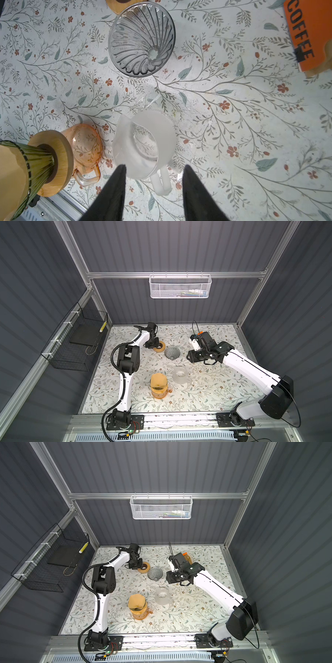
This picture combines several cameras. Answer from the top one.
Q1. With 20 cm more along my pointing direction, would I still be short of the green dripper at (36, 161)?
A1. nope

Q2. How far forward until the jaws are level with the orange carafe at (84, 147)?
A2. About 17.9 cm along the axis.

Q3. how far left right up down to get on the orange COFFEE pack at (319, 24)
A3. About 21.3 cm right and 7.9 cm up.

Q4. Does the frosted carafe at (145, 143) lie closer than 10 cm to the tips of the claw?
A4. nope

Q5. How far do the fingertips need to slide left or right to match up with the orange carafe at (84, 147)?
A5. 16.1 cm left to line up with the orange carafe at (84, 147).

